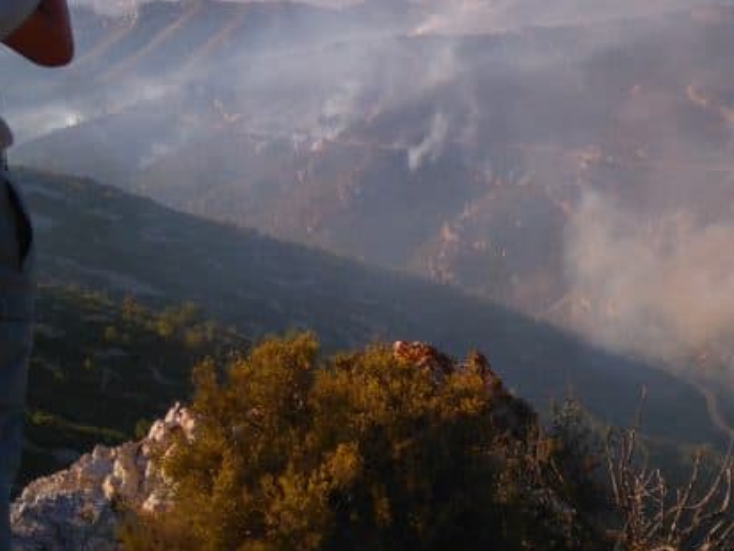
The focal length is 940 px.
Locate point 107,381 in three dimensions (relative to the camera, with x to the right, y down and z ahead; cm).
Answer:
(-948, 389, 3837)

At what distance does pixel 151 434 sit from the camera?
10.5m

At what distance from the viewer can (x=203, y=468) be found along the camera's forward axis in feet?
24.5

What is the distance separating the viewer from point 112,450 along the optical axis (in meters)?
10.8

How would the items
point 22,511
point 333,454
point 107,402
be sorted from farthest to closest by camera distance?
point 107,402, point 22,511, point 333,454

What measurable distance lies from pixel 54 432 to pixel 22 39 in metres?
24.2

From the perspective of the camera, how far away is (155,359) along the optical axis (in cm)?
4571

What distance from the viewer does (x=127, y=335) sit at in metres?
49.0

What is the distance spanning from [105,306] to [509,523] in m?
58.5

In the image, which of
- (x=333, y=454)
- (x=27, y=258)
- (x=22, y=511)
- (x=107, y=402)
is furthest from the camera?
(x=107, y=402)

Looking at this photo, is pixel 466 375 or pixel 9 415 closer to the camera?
pixel 9 415

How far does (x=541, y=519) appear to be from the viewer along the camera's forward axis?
795 centimetres

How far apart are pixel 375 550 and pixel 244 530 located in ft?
3.02

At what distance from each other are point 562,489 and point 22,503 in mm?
4659

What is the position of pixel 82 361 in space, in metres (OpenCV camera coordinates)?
(-11.17, 3.38, 41.28)

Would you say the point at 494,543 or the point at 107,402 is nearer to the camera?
the point at 494,543

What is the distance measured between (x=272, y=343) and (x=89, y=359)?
35055 mm

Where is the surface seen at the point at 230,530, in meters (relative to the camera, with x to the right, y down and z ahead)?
(-0.89, 1.75, 6.95)

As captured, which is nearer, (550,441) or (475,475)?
(475,475)

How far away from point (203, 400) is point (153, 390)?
3304 cm

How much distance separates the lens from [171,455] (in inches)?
303

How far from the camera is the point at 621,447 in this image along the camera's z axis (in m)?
9.30

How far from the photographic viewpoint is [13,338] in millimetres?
3791
